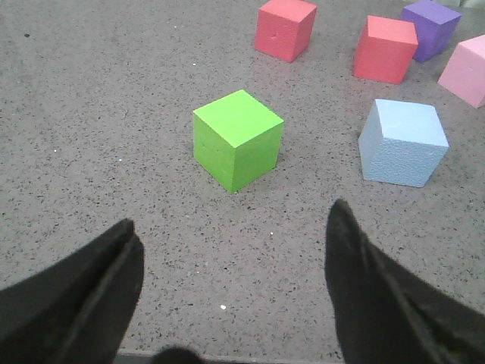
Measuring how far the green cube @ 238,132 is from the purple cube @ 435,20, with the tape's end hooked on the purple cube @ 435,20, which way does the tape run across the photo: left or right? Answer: left
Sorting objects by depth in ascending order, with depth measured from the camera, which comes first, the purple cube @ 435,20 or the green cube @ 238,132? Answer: the green cube
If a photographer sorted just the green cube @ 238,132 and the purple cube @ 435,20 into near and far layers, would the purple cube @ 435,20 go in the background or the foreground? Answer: the background
